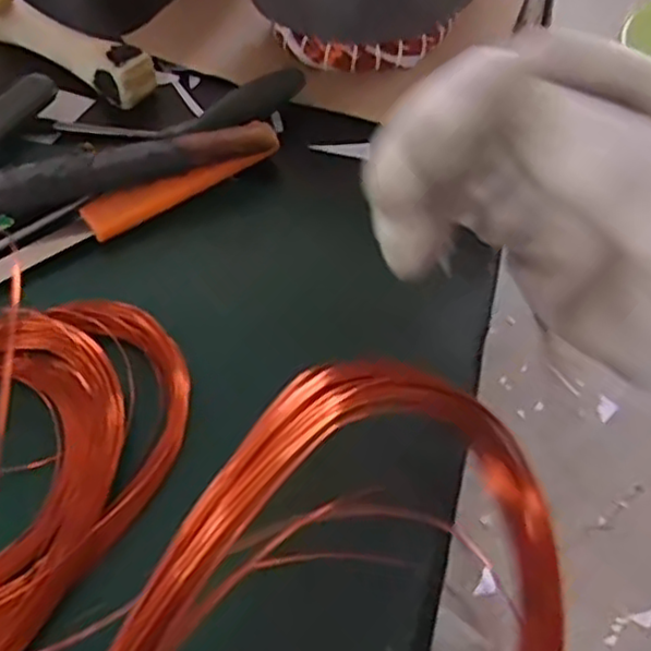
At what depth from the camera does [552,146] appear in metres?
0.172

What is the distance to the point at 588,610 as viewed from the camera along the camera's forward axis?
1069 mm

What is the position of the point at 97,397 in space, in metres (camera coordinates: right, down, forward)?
(-0.101, 0.032, 0.328)

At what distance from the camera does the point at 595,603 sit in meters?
1.072

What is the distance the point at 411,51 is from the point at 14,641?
408 mm

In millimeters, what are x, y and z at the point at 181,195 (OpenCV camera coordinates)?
(-79, -71, 401)

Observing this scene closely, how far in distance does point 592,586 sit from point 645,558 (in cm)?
8.2

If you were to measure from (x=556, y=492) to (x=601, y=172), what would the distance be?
3.415 feet

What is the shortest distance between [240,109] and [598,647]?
2.955ft

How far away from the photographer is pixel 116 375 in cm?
33.4

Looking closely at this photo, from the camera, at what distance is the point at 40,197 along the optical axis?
15.28 inches

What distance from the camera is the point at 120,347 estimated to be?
13.68 inches

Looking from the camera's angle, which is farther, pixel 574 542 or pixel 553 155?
pixel 574 542

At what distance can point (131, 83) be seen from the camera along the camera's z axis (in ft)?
1.509

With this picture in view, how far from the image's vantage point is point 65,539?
29.7cm

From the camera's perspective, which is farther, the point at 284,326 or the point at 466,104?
the point at 284,326

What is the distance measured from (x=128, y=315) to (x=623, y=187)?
24.5 centimetres

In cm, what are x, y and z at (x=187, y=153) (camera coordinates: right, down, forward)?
(-7.5, -9.4, 39.7)

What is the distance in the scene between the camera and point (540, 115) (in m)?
0.167

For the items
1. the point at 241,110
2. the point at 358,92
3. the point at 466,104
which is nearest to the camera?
the point at 466,104

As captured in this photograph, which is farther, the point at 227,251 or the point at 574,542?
the point at 574,542

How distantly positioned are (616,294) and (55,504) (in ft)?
0.743

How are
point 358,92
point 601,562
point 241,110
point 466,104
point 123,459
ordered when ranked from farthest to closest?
point 601,562
point 358,92
point 241,110
point 123,459
point 466,104
